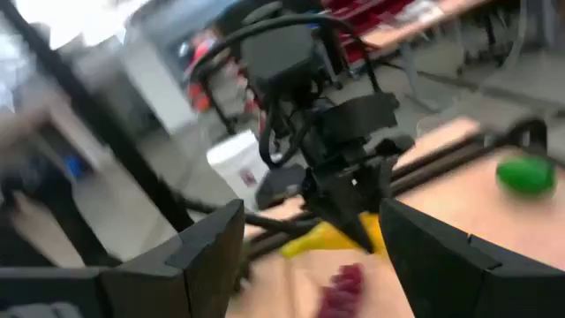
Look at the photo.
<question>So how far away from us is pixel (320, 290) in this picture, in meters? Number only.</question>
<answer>0.541</answer>
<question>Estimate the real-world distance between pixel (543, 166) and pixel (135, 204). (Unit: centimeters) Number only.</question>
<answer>443.6</answer>
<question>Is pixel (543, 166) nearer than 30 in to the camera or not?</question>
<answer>Yes</answer>
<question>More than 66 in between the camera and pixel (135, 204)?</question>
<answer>Yes</answer>
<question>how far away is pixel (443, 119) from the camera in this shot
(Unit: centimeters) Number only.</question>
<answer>235.0</answer>
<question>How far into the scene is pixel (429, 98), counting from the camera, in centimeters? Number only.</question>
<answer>276.0</answer>
